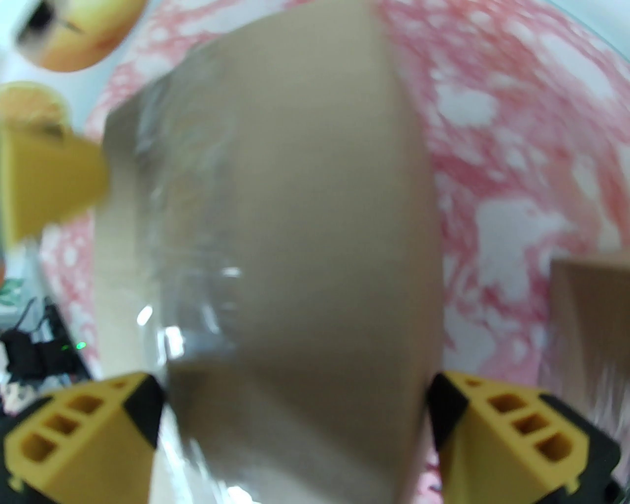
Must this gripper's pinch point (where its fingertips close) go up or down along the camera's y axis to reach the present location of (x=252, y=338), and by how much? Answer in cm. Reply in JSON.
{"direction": "up", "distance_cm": 2.2}

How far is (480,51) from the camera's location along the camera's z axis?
0.665 feet

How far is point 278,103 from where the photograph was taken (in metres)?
0.09

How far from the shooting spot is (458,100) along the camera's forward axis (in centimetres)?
21.2

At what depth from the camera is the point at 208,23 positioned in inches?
13.33

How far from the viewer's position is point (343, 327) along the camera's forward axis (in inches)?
2.81

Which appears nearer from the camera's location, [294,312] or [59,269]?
[294,312]

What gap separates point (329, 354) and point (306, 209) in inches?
1.40

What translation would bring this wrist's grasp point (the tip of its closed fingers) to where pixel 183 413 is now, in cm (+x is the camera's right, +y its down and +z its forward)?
(-3.9, 0.9, 0.2)

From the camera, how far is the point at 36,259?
524 millimetres

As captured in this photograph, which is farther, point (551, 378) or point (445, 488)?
point (551, 378)

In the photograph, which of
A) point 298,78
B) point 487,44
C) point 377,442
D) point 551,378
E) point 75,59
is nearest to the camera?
point 377,442

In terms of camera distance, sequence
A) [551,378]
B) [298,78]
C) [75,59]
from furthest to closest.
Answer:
1. [75,59]
2. [551,378]
3. [298,78]

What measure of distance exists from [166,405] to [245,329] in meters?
0.05

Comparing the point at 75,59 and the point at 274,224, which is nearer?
the point at 274,224

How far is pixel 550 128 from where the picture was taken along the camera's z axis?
177mm

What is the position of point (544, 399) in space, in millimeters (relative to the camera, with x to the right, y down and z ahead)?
(66, 43, 57)

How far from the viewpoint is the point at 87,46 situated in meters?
0.42

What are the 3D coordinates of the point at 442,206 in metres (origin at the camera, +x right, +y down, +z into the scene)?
(0.105, -0.021, 0.215)

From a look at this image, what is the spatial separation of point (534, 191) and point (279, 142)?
0.663ft

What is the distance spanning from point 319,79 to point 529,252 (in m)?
0.20

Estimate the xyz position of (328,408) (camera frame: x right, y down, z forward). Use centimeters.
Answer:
(0.8, 4.1, 7.0)

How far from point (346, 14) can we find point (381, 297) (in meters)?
0.08

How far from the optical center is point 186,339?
0.304ft

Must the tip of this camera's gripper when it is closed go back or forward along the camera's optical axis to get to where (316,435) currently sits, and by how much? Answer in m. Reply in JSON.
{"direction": "back", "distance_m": 0.019}

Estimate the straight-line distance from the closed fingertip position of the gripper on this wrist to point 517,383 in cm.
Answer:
19.3

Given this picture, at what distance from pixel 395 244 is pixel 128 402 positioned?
0.263 feet
